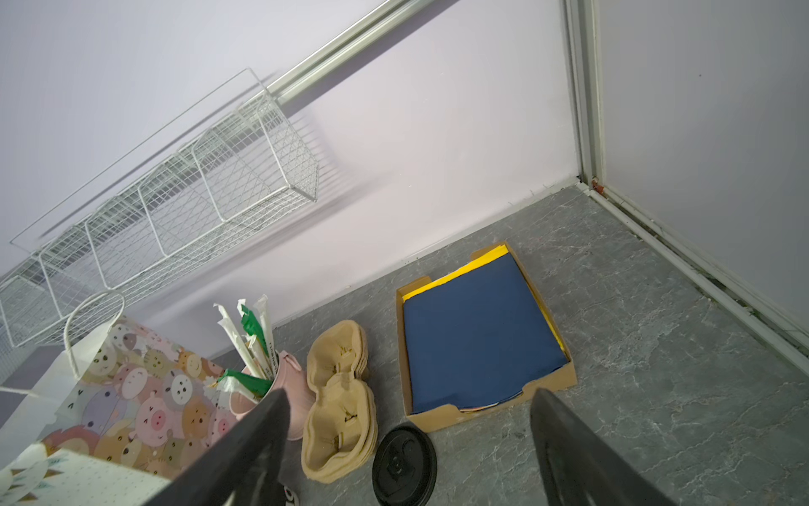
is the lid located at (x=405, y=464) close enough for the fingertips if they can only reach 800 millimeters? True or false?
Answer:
True.
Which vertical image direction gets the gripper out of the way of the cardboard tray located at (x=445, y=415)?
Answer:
Up.
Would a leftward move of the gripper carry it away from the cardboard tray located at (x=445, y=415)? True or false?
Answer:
True.
